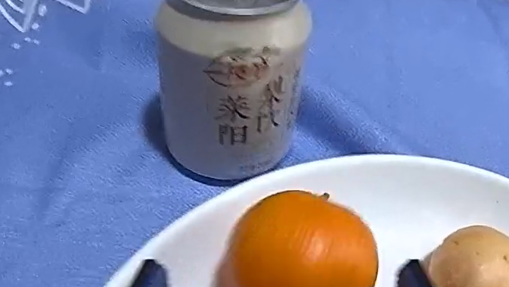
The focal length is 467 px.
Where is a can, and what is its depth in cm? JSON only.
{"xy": [233, 69], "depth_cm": 17.0}
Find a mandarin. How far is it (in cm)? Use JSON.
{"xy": [303, 256], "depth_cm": 13.0}
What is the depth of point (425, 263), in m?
0.184
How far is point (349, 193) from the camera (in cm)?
18.4
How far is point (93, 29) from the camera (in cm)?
27.7
